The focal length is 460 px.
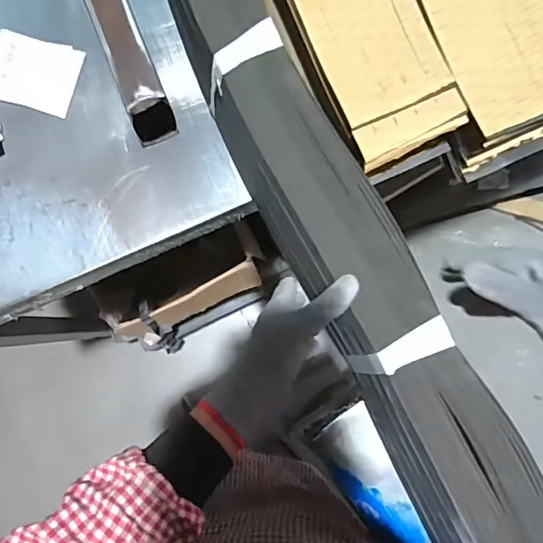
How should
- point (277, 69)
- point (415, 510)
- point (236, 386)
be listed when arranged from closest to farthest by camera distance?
point (236, 386), point (277, 69), point (415, 510)

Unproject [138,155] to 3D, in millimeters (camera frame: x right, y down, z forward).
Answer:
(-151, -125, 510)

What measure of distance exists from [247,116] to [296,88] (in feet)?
0.162

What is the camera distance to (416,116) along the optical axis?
1.517 ft

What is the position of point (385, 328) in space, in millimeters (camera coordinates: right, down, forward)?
(93, 51, 404)

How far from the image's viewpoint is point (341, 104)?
0.453 meters

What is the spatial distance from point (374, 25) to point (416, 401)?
13.35 inches

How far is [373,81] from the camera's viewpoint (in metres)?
0.459

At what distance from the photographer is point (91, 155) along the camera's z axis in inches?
20.19

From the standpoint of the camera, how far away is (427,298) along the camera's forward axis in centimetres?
41.2

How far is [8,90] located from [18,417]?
1229 mm

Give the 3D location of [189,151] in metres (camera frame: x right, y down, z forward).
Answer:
(-0.093, -0.127, 0.510)

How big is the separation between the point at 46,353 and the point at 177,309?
0.692 m

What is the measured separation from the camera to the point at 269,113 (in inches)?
16.58

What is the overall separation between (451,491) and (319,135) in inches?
12.60

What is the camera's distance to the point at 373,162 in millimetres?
455

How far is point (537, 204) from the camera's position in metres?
1.353

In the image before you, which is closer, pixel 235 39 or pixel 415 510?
pixel 235 39

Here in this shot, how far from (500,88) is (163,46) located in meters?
0.340

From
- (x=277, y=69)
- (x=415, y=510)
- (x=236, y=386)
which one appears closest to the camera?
(x=236, y=386)

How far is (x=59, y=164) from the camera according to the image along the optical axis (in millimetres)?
510

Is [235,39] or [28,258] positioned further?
[28,258]
